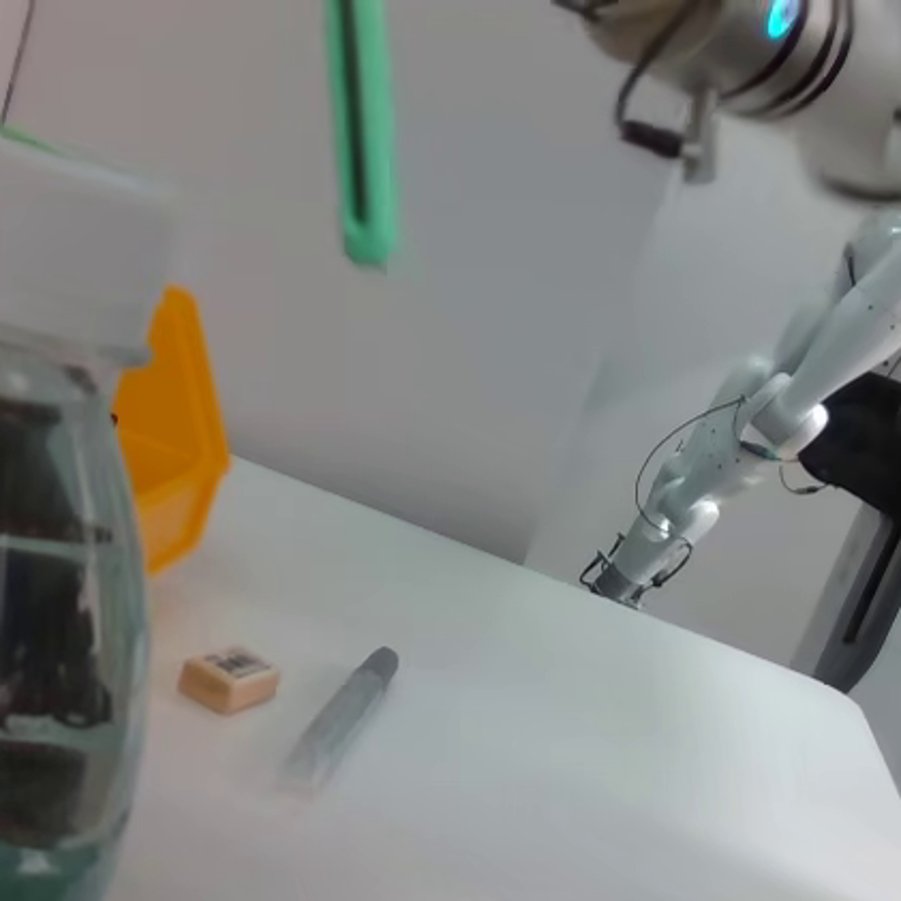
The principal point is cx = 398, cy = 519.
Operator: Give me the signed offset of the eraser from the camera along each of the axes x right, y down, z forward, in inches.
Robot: (-2.3, 2.2, 17.7)
